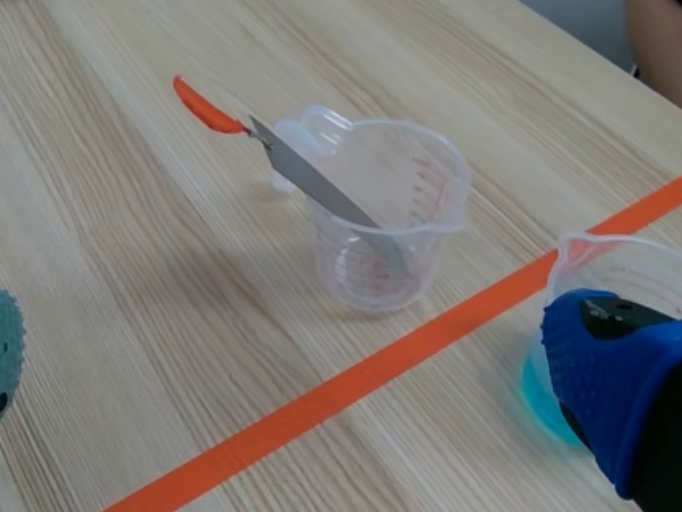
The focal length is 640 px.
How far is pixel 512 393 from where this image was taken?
0.370m

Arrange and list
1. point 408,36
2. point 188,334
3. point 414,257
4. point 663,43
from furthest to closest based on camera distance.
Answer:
point 663,43 > point 408,36 > point 188,334 > point 414,257

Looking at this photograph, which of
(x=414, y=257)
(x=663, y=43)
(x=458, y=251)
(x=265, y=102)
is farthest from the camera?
(x=663, y=43)

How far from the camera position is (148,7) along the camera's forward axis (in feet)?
2.012

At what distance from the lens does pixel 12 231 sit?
1.415 feet

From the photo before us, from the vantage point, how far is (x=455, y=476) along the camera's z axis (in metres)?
0.336

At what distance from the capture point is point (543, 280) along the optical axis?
425 millimetres

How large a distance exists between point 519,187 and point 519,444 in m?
0.208

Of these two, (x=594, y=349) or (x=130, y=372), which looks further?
(x=130, y=372)

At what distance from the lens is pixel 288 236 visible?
0.440m

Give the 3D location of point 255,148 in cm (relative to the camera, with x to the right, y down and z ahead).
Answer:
(-6.5, -8.2, 49.6)

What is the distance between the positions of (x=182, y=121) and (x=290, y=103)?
0.088m

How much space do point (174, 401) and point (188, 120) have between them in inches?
9.67

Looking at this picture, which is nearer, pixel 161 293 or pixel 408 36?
pixel 161 293

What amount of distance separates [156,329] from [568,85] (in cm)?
40.9

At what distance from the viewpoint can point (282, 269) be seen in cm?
42.1

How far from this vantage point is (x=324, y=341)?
387 millimetres

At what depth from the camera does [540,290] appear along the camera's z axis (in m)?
0.420

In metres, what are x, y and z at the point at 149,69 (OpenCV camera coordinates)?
(-0.162, -0.158, 0.552)

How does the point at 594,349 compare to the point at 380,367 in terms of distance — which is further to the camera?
the point at 380,367

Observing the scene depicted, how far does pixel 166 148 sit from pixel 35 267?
135 millimetres

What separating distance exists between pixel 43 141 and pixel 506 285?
0.358 metres

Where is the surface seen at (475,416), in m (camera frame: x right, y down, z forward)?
(0.076, 0.091, 0.359)
